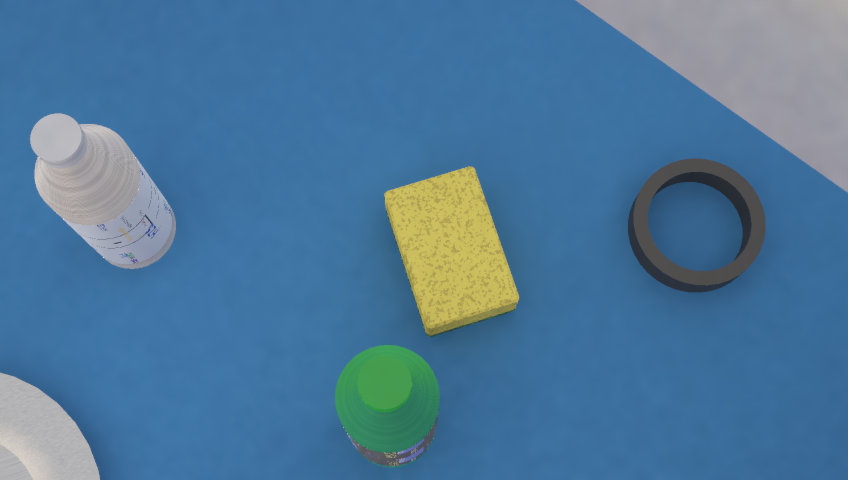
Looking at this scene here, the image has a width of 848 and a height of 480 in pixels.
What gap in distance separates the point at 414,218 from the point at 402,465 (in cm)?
17.6

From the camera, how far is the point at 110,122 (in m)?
0.891

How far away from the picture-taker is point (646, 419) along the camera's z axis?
833mm

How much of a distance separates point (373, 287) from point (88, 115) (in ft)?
0.852

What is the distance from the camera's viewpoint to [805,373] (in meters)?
0.842

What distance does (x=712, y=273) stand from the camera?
0.837 meters

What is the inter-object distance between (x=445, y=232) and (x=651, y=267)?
0.154 metres

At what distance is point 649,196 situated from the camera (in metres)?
0.852

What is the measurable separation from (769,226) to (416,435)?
0.347 meters

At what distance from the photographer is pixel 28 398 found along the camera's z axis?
821mm

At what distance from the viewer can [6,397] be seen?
2.697ft

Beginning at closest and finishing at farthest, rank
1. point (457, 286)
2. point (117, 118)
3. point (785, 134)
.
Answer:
1. point (457, 286)
2. point (117, 118)
3. point (785, 134)

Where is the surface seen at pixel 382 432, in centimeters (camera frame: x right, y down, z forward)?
(-2.4, 11.2, 67.4)

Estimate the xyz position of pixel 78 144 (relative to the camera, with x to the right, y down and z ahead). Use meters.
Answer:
(-0.203, -0.056, 0.679)

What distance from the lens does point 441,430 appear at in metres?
0.830

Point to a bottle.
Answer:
[388,404]

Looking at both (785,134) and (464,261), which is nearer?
(464,261)

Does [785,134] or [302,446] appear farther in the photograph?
[785,134]
